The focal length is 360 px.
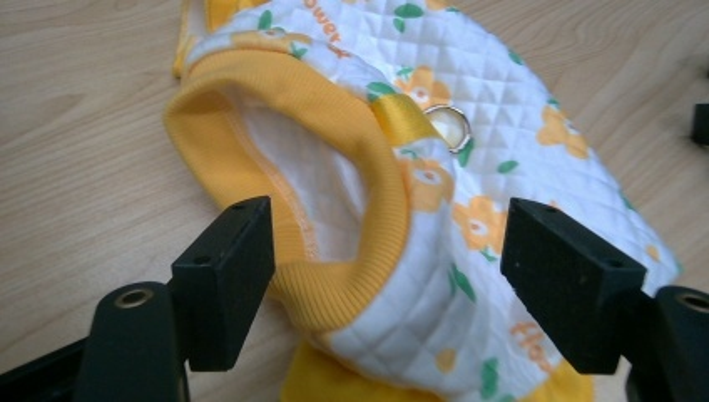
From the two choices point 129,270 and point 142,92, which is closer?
point 129,270

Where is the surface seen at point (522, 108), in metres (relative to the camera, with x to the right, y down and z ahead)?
(0.073, -0.041, 0.157)

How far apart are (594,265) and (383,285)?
0.166ft

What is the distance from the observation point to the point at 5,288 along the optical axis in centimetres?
12.6

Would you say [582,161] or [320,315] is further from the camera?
[582,161]

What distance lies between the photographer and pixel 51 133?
0.156 m

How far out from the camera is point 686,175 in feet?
0.636

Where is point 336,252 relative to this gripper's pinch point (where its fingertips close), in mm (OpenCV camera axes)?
(-16, 12, 26)

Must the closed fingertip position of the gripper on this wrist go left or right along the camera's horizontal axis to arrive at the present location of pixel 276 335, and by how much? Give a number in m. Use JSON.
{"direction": "left", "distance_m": 0.038}

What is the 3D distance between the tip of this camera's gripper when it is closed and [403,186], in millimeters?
15

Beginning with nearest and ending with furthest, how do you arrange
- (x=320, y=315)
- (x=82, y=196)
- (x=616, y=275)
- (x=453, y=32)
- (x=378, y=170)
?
1. (x=616, y=275)
2. (x=320, y=315)
3. (x=378, y=170)
4. (x=82, y=196)
5. (x=453, y=32)

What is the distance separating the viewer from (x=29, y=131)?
0.507ft

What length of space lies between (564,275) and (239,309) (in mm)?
66

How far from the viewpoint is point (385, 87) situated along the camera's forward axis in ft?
0.441

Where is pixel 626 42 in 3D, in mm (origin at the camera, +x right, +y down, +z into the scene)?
(183, -107, 242)

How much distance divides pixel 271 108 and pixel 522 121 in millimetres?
105

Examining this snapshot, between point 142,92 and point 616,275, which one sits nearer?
point 616,275

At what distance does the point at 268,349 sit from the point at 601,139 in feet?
0.652

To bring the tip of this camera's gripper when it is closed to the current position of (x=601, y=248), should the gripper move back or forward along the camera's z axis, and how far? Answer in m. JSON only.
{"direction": "back", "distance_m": 0.043}

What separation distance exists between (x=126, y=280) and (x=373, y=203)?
96mm

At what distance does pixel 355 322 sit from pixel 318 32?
0.434 ft

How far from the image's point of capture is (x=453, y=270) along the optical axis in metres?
0.112

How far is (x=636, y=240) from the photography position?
137 mm

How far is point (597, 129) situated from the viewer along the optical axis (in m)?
0.200

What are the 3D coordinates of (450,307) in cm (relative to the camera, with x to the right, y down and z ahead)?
(2.8, 3.1, 10.6)

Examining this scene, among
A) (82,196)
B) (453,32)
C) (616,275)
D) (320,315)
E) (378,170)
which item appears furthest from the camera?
(453,32)

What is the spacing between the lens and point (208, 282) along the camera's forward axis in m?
0.064
